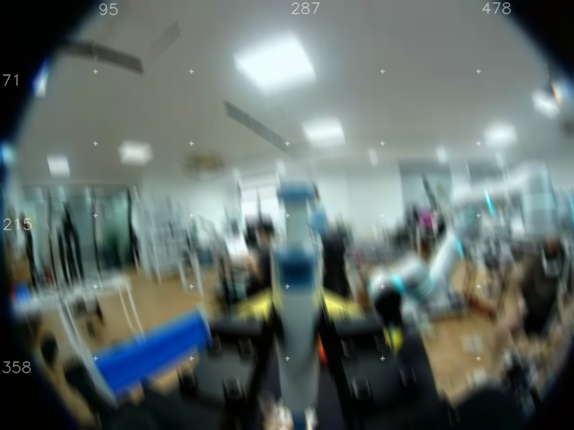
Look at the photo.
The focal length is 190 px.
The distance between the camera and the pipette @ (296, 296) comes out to nine centimetres.
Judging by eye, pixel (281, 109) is two hundred twenty-two centimetres from the camera.
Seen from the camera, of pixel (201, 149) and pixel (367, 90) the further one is pixel (201, 149).
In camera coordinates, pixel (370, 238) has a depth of three hundred thirty centimetres.
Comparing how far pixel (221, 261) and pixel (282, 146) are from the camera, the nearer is pixel (221, 261).
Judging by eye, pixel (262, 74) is one hundred thirty-eight centimetres from the camera.
